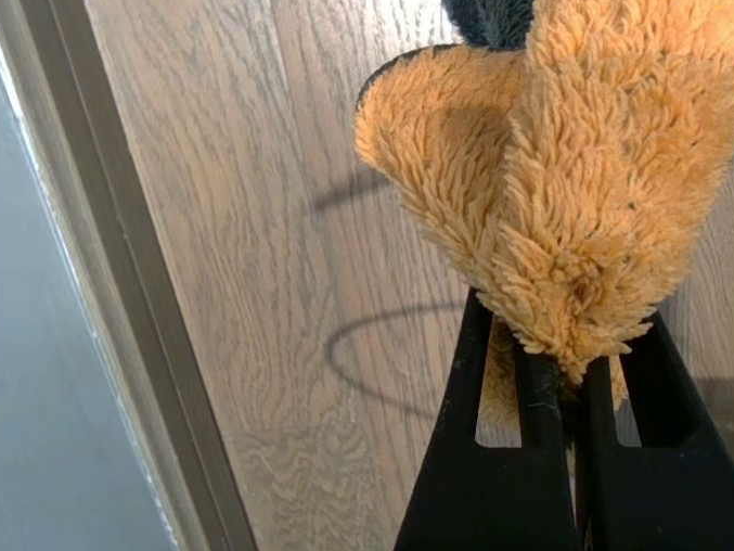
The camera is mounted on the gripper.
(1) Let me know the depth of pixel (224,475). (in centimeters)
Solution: Around 59.8 cm
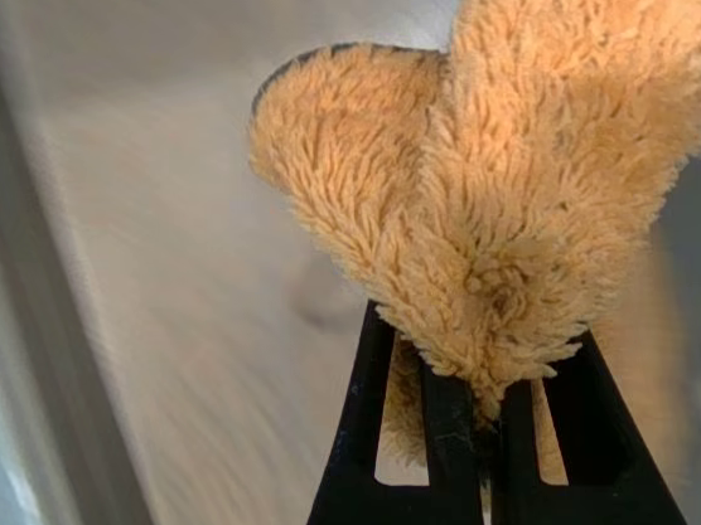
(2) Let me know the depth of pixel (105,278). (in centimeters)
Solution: Around 45.6 cm
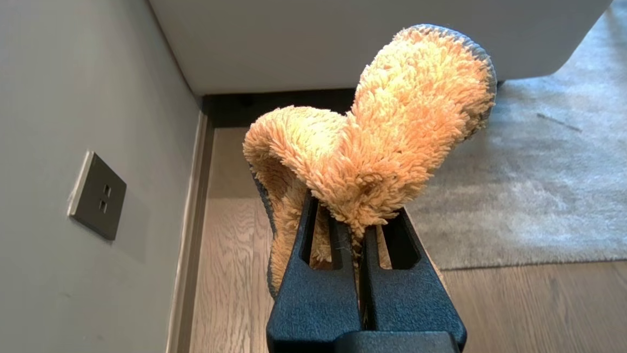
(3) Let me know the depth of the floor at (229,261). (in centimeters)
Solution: Around 75.5 cm
